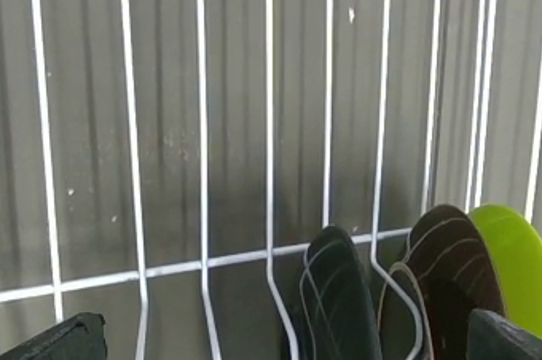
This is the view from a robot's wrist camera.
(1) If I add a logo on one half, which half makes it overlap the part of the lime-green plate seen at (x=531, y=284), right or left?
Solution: Right
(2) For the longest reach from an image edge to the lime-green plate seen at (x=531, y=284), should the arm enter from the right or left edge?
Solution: Left
